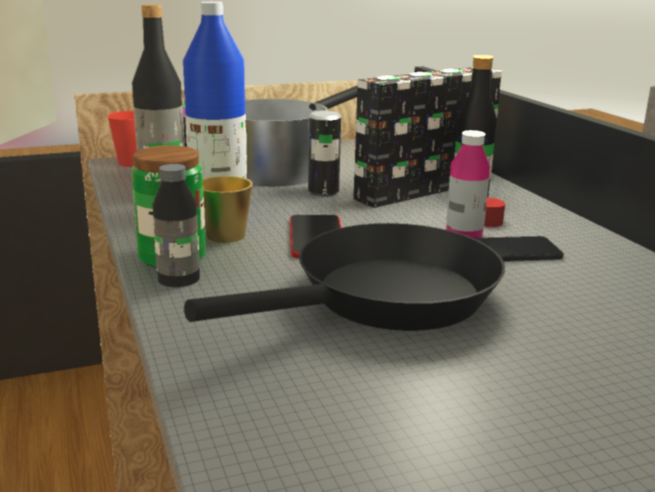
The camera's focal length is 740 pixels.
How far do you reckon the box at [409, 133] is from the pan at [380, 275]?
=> 13.2 in.
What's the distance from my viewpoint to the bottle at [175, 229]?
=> 33.8 in.
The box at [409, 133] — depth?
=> 46.1 in.
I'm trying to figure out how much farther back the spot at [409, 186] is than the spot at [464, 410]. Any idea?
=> 21.5 in.
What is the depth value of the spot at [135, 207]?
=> 36.3 in.
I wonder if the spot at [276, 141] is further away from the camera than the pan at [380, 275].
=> Yep.
